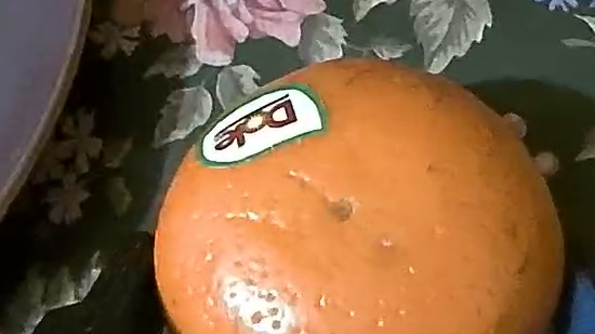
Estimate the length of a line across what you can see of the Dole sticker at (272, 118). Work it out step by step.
Actual span ≈ 1.9 cm
Opposite edges: (200, 148), (317, 101)
Span in pixels = √((317 - 200)² + (148 - 101)²) = 126 px
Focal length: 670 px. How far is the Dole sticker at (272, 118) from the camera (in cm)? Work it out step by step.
Distance from the camera = focal length · actual span / span in pixels = 670 · 1.9 / 126 = 10.1 cm
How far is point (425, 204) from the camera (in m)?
0.09
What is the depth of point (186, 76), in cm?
16.1
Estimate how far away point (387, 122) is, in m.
0.09
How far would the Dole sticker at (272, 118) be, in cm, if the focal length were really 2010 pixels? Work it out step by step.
Distance from the camera = focal length · actual span / span in pixels = 2010 · 1.9 / 126 = 30.3 cm
